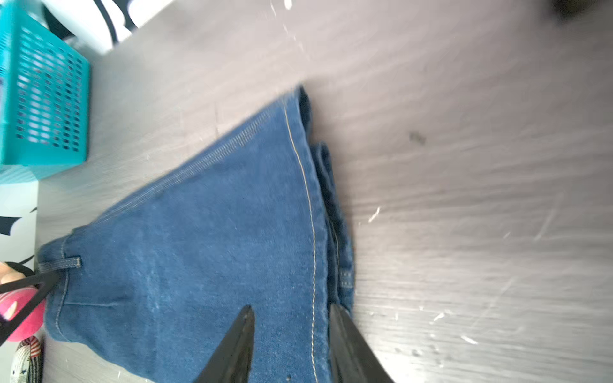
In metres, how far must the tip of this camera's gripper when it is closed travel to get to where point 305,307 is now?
0.08

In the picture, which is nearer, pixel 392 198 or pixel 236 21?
pixel 392 198

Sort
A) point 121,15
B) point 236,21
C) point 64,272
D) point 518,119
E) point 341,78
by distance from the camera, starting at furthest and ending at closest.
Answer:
point 121,15
point 64,272
point 236,21
point 341,78
point 518,119

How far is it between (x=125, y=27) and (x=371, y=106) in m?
0.49

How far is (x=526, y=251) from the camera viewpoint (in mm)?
123

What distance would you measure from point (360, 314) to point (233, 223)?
5.03 inches

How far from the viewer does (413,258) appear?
0.15m

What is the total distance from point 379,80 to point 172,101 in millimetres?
267

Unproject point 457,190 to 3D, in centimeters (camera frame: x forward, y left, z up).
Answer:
(14.0, -10.7, 0.2)

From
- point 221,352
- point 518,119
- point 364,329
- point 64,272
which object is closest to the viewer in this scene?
point 221,352

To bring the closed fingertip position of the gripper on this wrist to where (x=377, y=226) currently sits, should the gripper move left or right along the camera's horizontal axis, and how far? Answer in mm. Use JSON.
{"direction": "right", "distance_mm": 64}

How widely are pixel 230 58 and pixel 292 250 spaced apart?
21.5 cm

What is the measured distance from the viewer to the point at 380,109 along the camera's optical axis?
16.6 cm

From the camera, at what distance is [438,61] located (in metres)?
0.15

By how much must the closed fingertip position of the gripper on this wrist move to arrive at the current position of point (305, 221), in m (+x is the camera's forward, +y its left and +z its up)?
(0.073, -0.010, 0.030)

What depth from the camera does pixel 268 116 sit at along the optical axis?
0.19m

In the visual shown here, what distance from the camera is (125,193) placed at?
333 millimetres

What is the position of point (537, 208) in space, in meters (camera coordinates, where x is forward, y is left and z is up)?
(0.122, -0.139, -0.008)

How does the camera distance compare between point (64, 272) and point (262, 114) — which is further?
point (64, 272)

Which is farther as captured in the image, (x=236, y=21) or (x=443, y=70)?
(x=236, y=21)

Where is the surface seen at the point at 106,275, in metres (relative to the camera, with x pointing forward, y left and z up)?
(0.283, 0.247, -0.102)

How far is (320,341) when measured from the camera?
0.15m

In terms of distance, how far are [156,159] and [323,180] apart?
255 mm

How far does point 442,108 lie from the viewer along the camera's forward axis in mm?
147

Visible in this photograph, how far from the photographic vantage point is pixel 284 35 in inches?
8.44

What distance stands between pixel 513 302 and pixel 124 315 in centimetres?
36.6

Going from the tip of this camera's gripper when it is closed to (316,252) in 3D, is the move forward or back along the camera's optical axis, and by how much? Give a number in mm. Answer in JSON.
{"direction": "forward", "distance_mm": 67}
